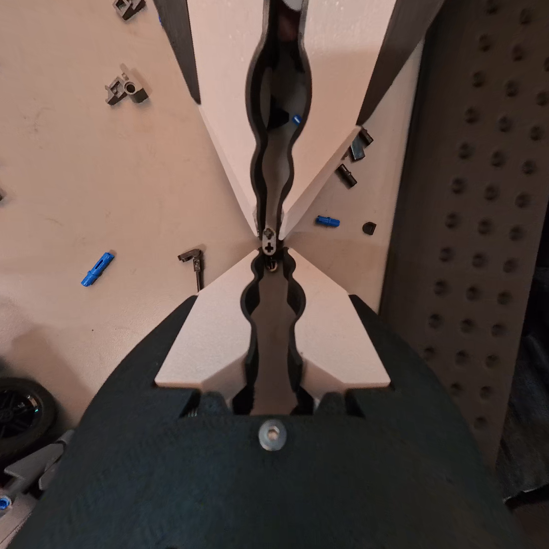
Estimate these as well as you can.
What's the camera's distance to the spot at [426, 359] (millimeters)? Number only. 150
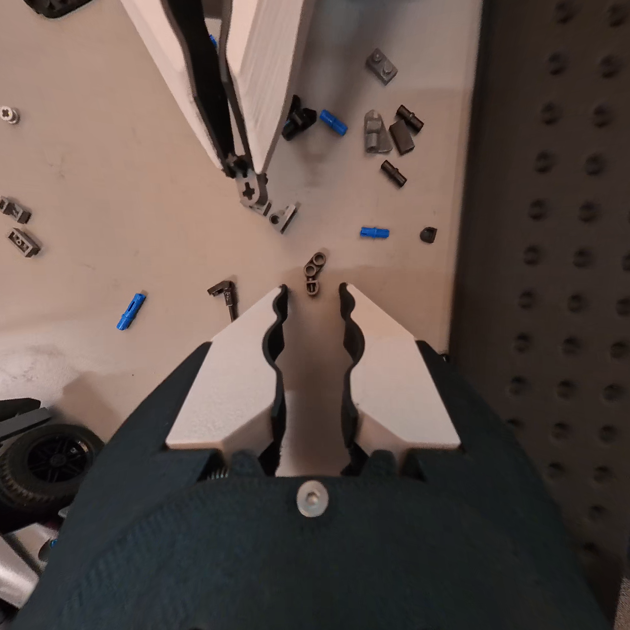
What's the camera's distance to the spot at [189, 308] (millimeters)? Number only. 158
